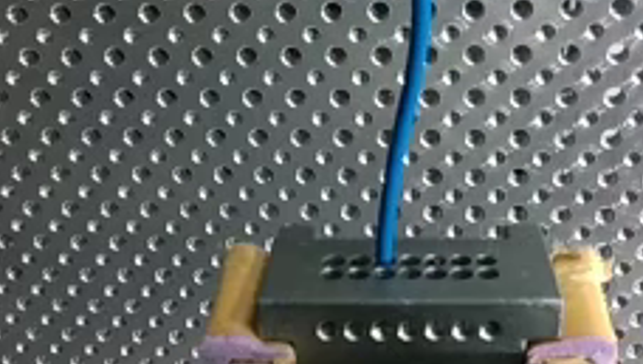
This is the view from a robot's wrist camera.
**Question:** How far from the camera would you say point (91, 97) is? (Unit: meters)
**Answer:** approximately 0.402m

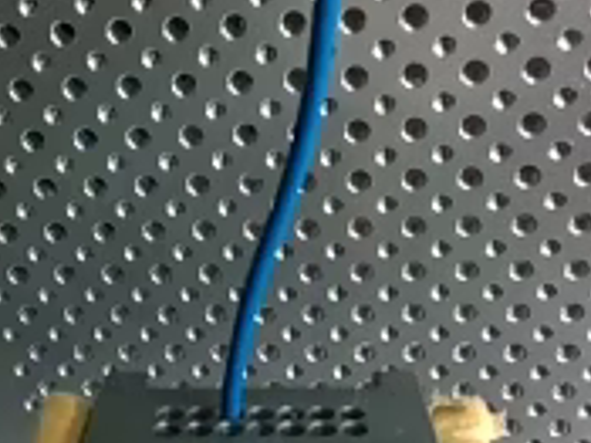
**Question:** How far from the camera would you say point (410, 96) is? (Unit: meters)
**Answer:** approximately 0.356m

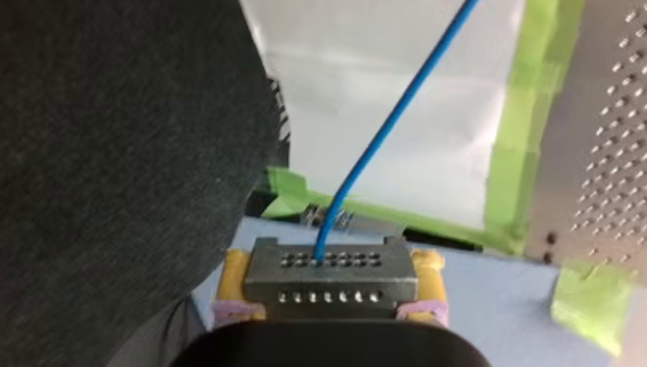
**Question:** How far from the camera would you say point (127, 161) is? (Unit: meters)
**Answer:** approximately 0.433m

